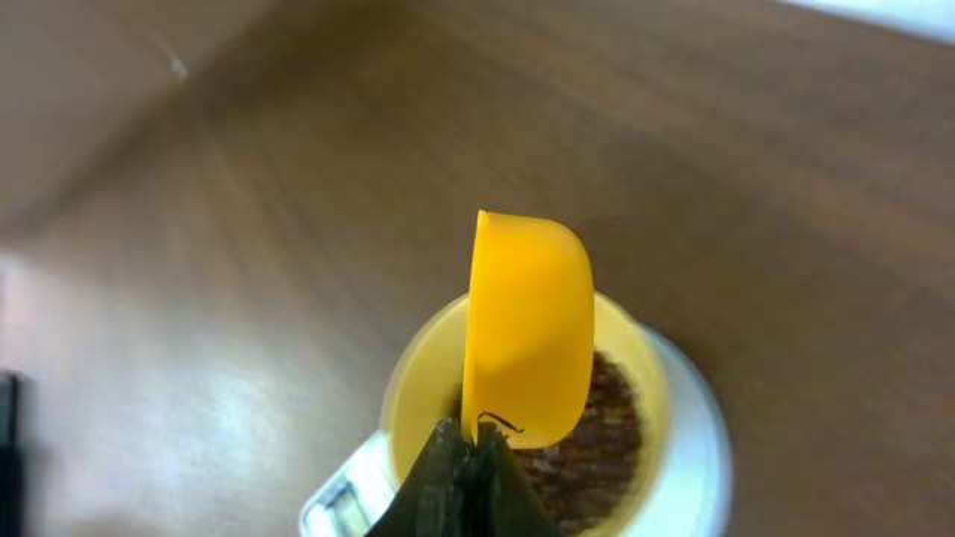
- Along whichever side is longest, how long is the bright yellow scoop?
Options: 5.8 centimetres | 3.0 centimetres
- 5.8 centimetres
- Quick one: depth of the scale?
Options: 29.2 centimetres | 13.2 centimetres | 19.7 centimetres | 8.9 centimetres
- 19.7 centimetres
